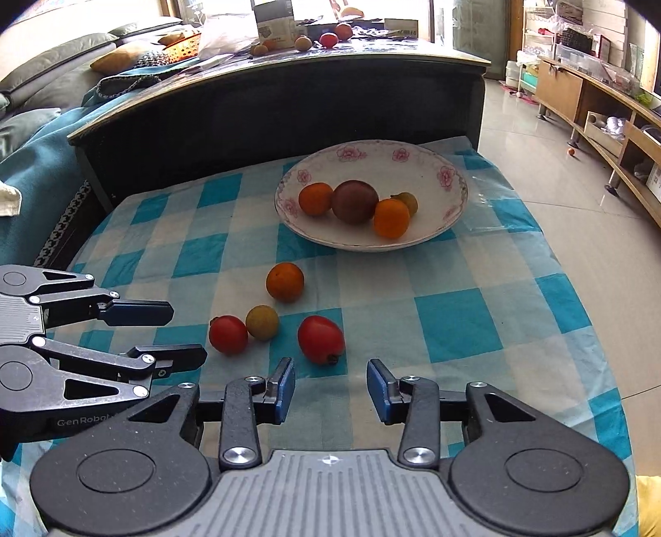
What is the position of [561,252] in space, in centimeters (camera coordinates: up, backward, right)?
(10.0, -61.2, 58.0)

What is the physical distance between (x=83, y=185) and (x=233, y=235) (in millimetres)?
383

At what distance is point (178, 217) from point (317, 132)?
0.680 ft

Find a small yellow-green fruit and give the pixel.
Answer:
(262, 322)

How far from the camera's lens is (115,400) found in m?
0.100

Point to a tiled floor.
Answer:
[537,136]

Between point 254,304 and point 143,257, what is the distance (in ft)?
0.566

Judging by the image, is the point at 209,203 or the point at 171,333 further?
the point at 209,203

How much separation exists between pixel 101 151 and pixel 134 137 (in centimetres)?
8.9

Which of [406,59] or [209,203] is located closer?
[406,59]

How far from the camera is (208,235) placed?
314mm

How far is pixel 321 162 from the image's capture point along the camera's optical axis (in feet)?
1.067

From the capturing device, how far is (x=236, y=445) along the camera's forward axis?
61 millimetres

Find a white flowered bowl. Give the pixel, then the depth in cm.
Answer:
(455, 178), 27.2 cm

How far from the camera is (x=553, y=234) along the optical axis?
65.2 centimetres

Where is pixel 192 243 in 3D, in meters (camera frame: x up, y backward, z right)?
(0.053, -0.309, -0.154)

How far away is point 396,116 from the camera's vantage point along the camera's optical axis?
333 mm

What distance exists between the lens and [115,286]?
11.18 inches

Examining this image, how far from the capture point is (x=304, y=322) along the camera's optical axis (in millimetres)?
207

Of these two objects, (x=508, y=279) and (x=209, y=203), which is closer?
(x=508, y=279)
